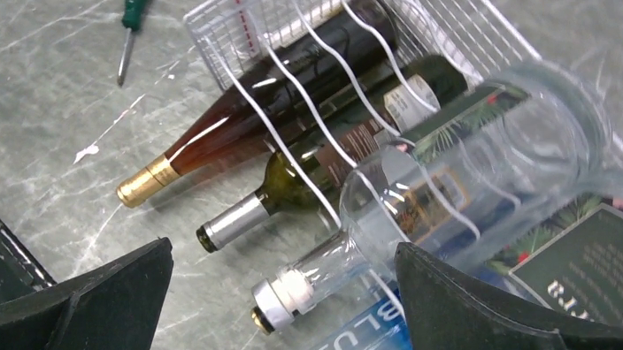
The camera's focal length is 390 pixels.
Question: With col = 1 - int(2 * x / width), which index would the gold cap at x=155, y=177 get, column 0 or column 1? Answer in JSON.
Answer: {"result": "column 1"}

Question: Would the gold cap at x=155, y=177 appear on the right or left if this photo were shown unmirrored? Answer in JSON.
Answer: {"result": "left"}

